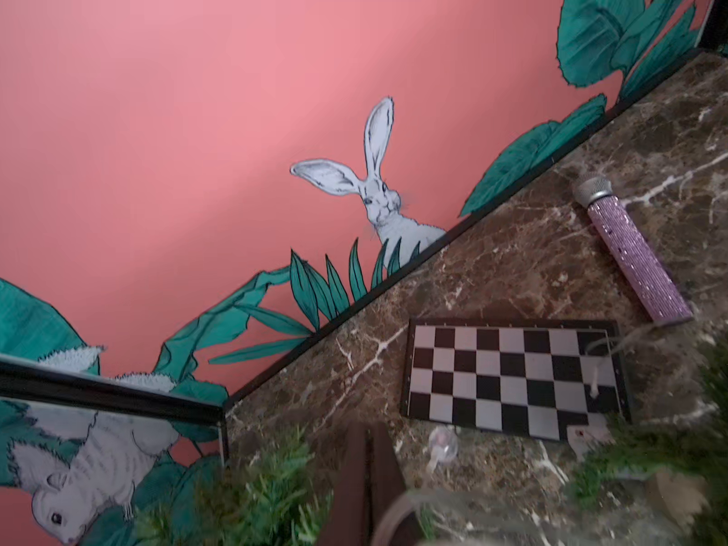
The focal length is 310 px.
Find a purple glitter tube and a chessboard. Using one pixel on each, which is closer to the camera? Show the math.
Purple glitter tube: at (667, 308), depth: about 37.5 cm
Chessboard: at (491, 376), depth: about 42.6 cm
Depths: 37.5 < 42.6
Closer to the camera: purple glitter tube
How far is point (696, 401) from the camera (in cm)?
34.8
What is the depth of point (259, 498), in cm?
21.9
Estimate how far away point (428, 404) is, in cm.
44.5
